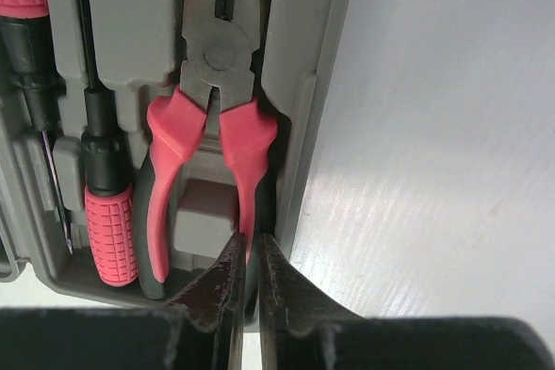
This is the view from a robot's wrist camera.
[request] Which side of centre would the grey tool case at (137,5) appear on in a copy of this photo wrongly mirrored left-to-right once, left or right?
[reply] right
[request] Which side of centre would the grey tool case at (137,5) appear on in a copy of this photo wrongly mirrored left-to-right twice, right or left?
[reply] left
